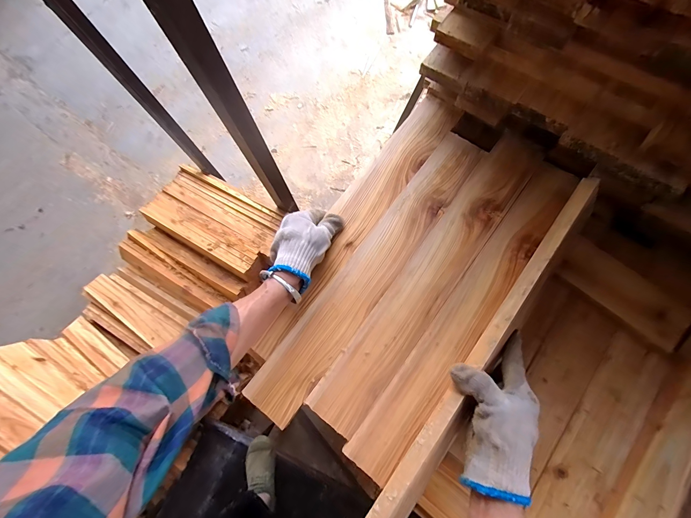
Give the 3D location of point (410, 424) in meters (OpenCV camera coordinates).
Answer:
(0.081, 0.208, 0.376)

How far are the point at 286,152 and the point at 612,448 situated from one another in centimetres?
221.8

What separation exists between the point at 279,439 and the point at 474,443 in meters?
1.700

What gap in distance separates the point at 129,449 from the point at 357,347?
0.844 ft

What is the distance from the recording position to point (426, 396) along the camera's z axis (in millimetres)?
383

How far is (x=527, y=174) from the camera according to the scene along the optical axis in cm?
46.5

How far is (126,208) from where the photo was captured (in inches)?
87.05

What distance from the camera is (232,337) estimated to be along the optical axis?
1.059ft

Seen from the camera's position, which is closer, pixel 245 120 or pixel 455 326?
pixel 455 326

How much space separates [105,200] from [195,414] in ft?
8.263

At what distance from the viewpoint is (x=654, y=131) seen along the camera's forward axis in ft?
1.147

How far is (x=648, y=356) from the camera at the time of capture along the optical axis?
1.356 ft

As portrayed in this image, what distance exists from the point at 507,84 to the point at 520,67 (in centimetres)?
2.5

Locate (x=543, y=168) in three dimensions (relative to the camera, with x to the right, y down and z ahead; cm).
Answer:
(30.8, -14.1, 46.6)

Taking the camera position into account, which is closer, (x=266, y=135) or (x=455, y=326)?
(x=455, y=326)

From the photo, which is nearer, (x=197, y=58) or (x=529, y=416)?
(x=529, y=416)

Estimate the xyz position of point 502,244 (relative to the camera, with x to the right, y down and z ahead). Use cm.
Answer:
(23.0, -2.1, 43.7)

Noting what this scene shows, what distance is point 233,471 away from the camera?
961mm

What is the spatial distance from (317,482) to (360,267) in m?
0.869

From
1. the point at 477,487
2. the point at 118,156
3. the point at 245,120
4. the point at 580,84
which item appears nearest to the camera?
the point at 477,487

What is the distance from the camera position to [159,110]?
0.897 meters

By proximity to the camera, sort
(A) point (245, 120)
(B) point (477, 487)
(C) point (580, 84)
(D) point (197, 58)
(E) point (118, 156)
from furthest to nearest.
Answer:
(E) point (118, 156) → (A) point (245, 120) → (D) point (197, 58) → (C) point (580, 84) → (B) point (477, 487)

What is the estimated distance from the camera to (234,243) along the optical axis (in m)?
1.022
